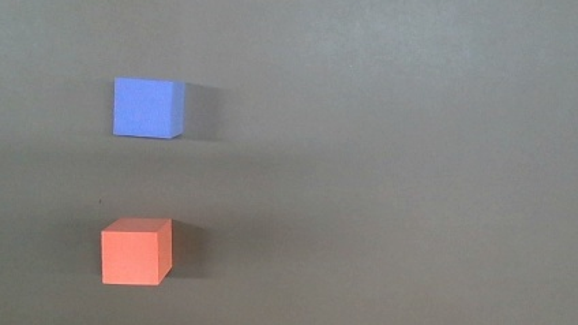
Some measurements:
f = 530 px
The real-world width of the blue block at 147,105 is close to 2.8 inches.
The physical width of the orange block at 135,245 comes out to 2.9 inches.
